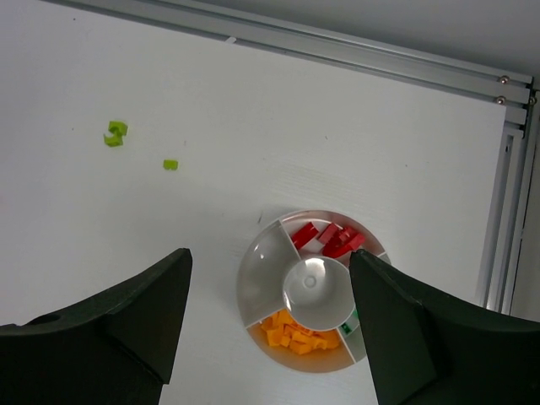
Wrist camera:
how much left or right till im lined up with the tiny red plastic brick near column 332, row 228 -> For the tiny red plastic brick near column 332, row 228: 2.5 inches to the right.
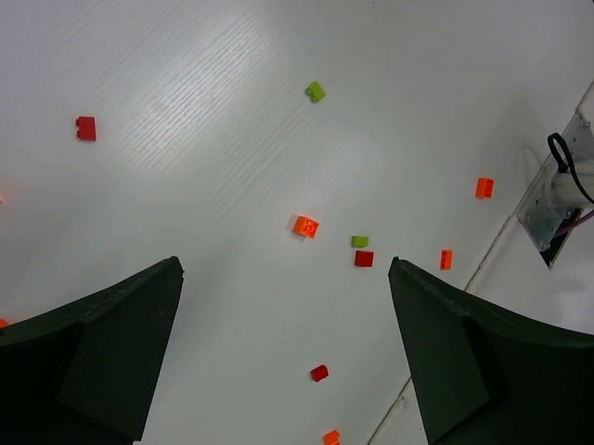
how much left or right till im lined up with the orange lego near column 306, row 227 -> For the orange lego near column 306, row 227: 0.5 inches to the right.
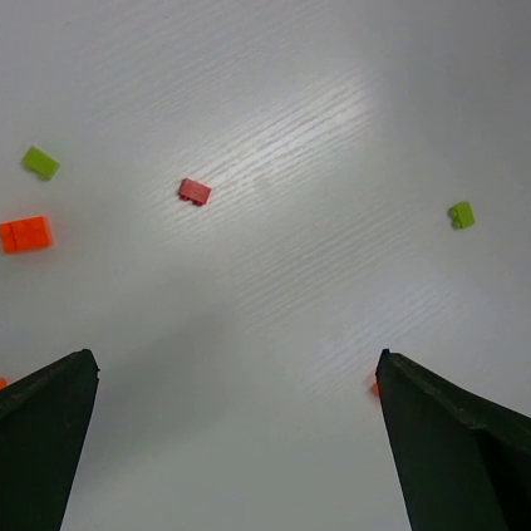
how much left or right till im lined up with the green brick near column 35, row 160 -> For the green brick near column 35, row 160: 4.2 inches to the left.
